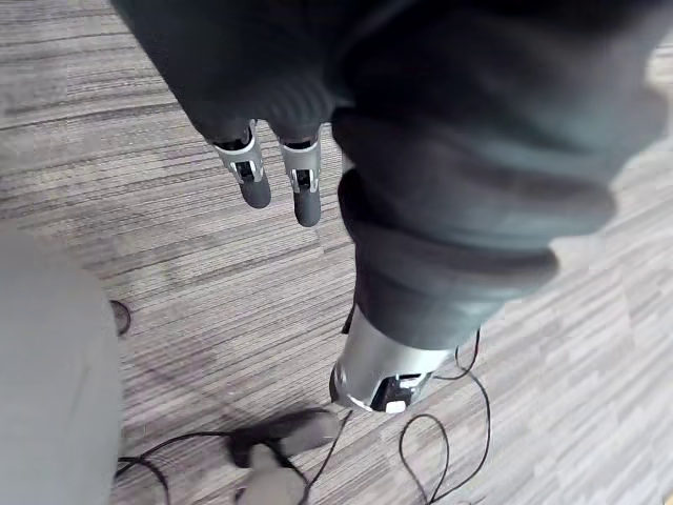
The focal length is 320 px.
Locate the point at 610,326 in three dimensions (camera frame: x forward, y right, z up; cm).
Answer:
(88.6, 73.0, -17.1)

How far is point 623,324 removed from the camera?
904 mm

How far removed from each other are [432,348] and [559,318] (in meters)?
0.92

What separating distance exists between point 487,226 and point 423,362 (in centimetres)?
4.3

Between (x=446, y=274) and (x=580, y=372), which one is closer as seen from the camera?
(x=446, y=274)

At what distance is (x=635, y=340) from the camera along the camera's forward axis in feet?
3.04

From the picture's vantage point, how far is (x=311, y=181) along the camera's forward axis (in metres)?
0.16

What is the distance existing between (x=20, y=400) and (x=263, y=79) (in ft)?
0.51

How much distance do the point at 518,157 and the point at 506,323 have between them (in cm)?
81.7

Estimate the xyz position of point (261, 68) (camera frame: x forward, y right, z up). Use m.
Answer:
(0.074, -0.020, 0.045)

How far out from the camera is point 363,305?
8.5 cm

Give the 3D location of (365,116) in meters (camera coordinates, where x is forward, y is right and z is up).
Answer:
(0.062, 0.004, 0.029)

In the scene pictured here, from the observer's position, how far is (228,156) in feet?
0.47

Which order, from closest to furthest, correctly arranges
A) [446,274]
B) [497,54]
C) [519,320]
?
[497,54]
[446,274]
[519,320]

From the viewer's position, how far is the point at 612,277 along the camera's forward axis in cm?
88.3

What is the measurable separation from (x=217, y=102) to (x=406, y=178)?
61 mm

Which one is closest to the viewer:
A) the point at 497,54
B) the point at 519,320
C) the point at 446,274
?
the point at 497,54

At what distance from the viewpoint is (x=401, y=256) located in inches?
2.76

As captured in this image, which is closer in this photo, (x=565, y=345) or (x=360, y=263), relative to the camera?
(x=360, y=263)

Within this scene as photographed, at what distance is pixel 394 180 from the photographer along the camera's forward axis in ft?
0.20

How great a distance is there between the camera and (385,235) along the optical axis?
7.0 centimetres

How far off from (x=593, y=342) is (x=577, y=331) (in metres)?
0.07
